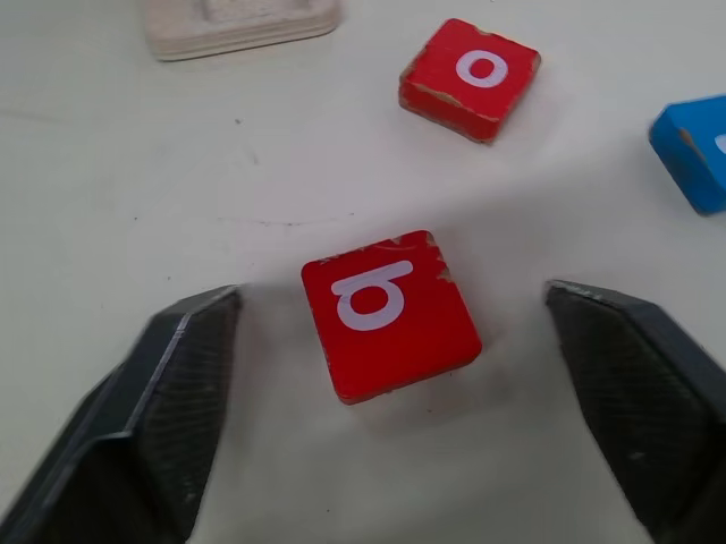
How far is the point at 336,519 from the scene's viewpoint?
88mm

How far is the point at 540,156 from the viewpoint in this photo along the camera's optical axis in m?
0.12

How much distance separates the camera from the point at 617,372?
7.4cm

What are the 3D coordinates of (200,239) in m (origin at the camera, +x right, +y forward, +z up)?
(-0.039, 0.111, 0.008)

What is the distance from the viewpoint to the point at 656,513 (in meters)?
0.07

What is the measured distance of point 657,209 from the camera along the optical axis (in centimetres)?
11.4

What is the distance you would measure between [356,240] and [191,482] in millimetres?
64

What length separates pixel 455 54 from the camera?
118mm

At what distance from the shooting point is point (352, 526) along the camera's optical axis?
0.09 m

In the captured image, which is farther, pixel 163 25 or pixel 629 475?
pixel 163 25

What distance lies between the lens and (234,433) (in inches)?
3.66

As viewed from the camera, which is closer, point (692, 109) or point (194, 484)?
point (194, 484)

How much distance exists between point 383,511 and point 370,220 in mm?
66

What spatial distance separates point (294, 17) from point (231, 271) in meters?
0.08

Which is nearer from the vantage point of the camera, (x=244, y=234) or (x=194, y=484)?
(x=194, y=484)

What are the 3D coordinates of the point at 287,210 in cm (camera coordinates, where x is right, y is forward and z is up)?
(-1.8, 11.5, 1.6)

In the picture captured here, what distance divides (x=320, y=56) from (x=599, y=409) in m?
0.12

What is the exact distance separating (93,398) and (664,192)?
13.5 cm

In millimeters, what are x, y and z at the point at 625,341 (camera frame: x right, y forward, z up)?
(44, 72, -11)

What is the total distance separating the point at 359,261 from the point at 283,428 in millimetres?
39

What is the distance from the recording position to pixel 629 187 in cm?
11.6
